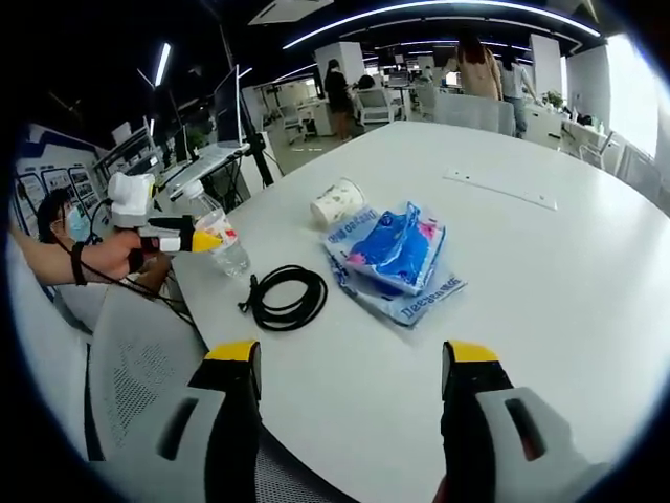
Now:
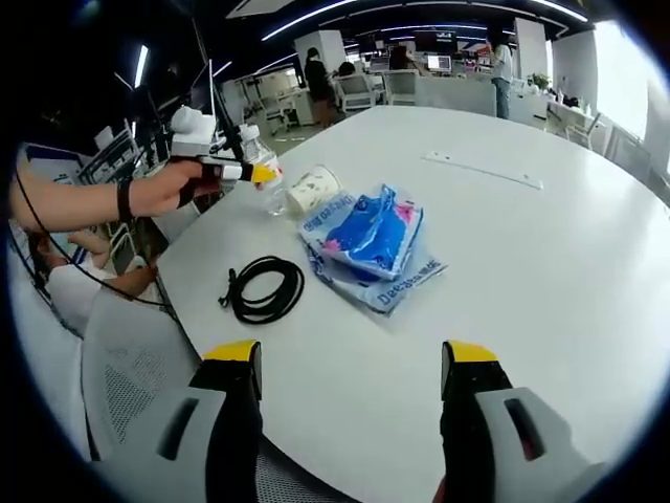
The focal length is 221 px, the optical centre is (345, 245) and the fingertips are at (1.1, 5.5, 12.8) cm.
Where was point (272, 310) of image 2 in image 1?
[294, 318]
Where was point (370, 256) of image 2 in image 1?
[395, 271]
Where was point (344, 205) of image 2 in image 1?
[369, 220]
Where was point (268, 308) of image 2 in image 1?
[290, 316]
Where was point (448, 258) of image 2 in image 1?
[468, 275]
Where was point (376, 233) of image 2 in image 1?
[401, 249]
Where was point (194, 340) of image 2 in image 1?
[209, 343]
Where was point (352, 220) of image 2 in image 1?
[376, 235]
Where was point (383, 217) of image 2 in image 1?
[408, 234]
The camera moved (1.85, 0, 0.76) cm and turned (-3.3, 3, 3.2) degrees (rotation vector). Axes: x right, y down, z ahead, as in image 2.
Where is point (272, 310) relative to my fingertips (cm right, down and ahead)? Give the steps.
In image 1: (294, 318)
Lens distortion: too large to triangulate
Estimated depth ≈ 25.2 cm
Right of the camera ≈ -8.9 cm
Down from the camera ≈ 8.0 cm
From the fingertips = (right, down, depth) - fingertips = (-8.9, 8.0, 25.2) - (1.1, 5.5, 12.8) = (-10.0, 2.5, 12.4) cm
Between the fingers? no
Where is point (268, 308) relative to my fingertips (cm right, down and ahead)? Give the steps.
In image 1: (290, 316)
Lens distortion: too large to triangulate
Estimated depth ≈ 25.4 cm
Right of the camera ≈ -9.5 cm
Down from the camera ≈ 7.8 cm
From the fingertips = (right, down, depth) - fingertips = (-9.5, 7.8, 25.4) - (1.1, 5.5, 12.8) = (-10.6, 2.3, 12.6) cm
Between the fingers? no
